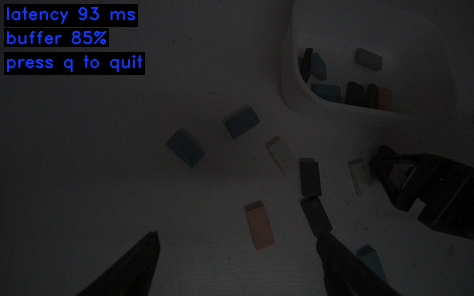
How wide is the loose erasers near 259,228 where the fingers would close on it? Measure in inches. 1.0
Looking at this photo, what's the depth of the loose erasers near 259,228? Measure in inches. 8.1
